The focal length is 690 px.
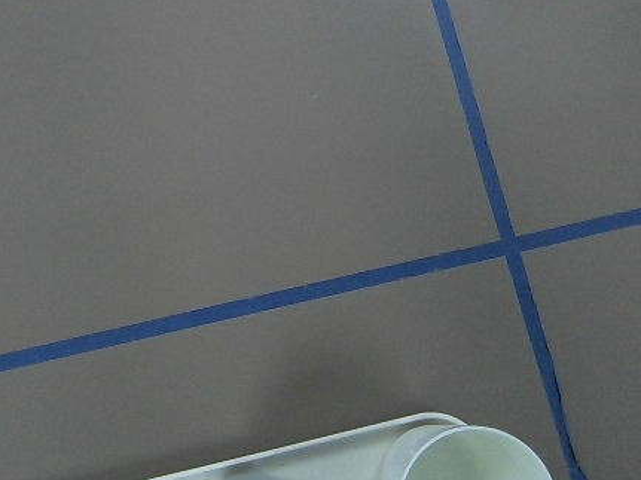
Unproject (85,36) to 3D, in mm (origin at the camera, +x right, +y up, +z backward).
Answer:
(-153, 133, -435)

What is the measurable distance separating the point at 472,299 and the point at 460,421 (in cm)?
7.3

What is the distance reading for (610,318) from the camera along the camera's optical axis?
0.449m

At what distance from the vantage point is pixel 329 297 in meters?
0.431

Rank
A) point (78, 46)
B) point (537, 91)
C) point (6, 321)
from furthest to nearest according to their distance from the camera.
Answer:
point (537, 91) → point (78, 46) → point (6, 321)

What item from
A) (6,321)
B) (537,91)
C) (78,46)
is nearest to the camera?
(6,321)

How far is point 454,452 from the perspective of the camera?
0.423 metres

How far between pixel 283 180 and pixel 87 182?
0.124m

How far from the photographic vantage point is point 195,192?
43.0 cm

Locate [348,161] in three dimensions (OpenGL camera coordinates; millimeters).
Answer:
(18, 50, -443)

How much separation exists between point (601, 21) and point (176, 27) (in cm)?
28.5

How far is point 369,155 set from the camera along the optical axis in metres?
0.445

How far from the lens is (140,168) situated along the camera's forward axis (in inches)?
16.83

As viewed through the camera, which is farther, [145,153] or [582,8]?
[582,8]

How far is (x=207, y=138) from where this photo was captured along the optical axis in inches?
17.11

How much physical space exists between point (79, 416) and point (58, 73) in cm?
21.5

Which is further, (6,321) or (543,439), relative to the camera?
(543,439)

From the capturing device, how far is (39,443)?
40.0cm

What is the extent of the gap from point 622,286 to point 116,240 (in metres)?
0.317

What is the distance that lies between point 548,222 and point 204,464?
0.259 meters

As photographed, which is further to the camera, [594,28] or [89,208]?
[594,28]

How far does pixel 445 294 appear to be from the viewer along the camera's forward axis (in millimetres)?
439

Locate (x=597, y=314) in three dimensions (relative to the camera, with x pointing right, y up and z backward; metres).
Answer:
(0.170, -0.045, -0.448)
